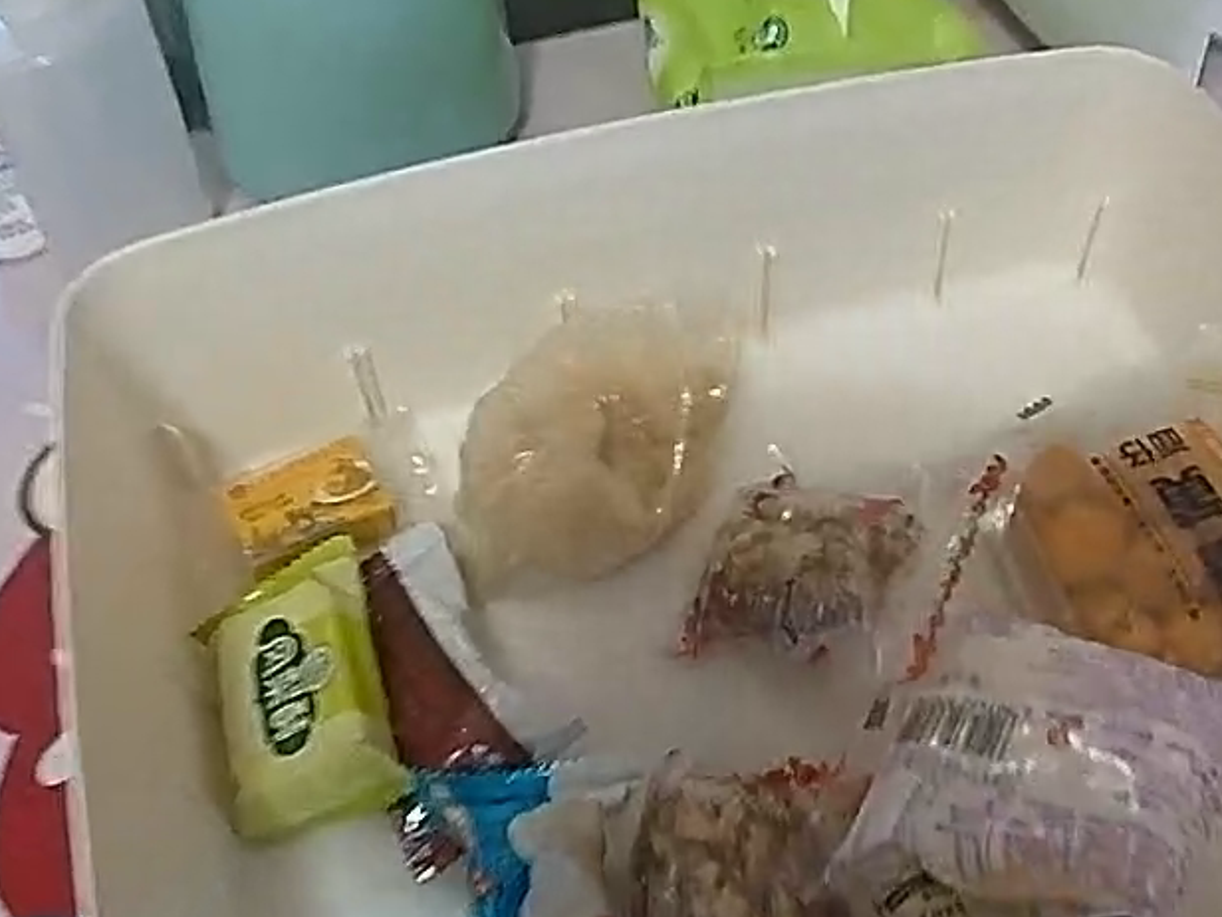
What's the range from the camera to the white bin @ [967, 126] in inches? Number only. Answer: 12.3
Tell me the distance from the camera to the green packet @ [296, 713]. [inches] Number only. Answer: 10.9
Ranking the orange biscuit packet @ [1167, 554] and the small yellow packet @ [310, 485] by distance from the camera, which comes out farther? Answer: small yellow packet
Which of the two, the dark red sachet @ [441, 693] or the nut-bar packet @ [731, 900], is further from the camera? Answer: dark red sachet
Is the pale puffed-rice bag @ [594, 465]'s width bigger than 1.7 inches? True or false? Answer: true
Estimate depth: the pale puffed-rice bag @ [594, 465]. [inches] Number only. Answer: 11.7
